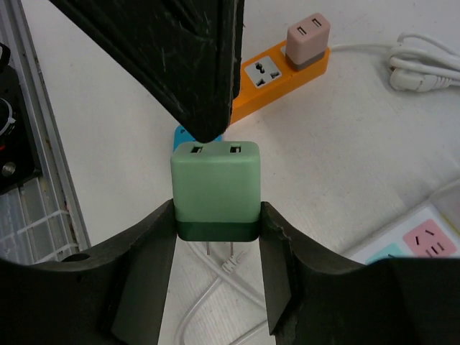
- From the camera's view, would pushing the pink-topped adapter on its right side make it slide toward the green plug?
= yes
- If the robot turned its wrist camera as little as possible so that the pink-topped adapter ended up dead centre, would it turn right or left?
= right
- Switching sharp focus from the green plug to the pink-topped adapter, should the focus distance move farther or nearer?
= farther
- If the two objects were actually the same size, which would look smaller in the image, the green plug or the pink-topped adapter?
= the pink-topped adapter
